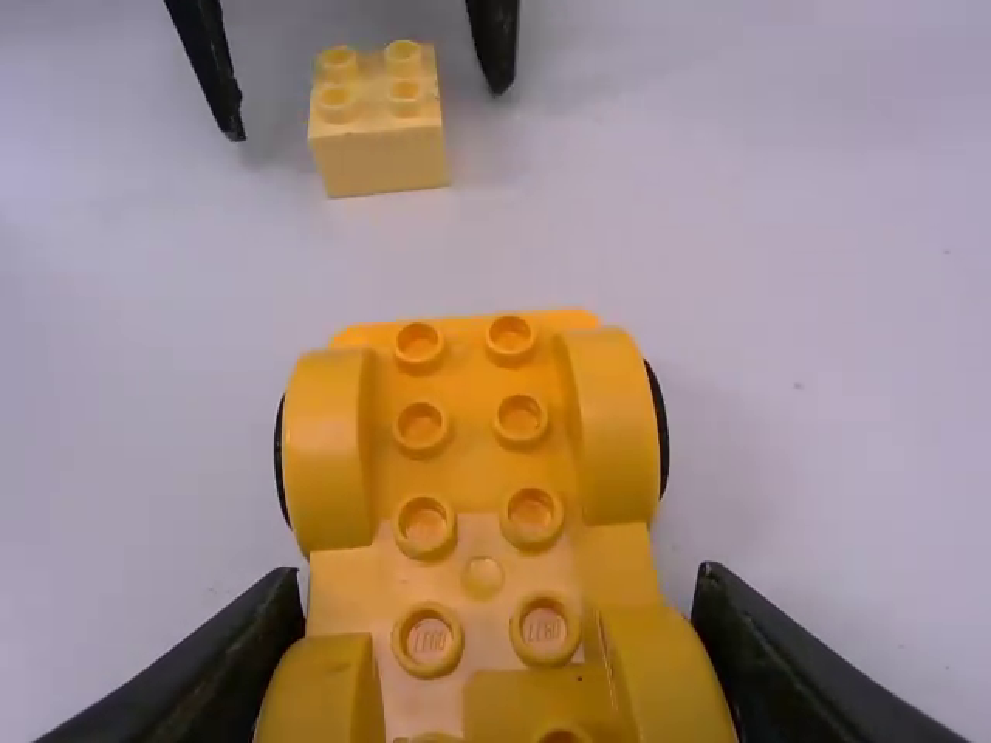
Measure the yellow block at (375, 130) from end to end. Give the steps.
Physical span ≈ 3.4 cm
Opposite edges: (368, 53), (381, 190)
Apparent span = √((381 − 368)² + (190 − 53)²) = 138 px
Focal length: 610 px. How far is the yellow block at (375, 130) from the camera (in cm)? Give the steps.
Distance from the camera = focal length × physical span / apparent span = 610 × 3.4 / 138 = 15.0 cm
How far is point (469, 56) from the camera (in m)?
0.19
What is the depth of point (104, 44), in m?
0.20
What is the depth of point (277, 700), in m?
0.07
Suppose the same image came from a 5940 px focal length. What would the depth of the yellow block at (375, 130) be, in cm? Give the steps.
Distance from the camera = focal length × physical span / apparent span = 5940 × 3.4 / 138 = 146.3 cm
